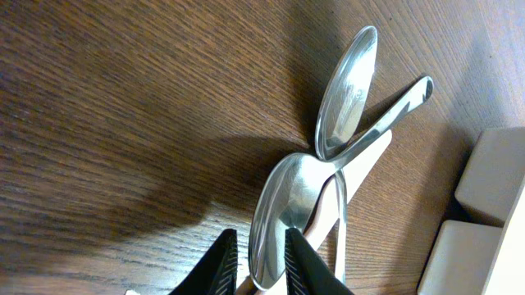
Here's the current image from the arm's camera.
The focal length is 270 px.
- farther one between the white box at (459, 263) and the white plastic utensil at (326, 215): The white box.
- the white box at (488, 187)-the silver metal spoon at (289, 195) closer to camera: The silver metal spoon.
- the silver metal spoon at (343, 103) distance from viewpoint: 121 millimetres.
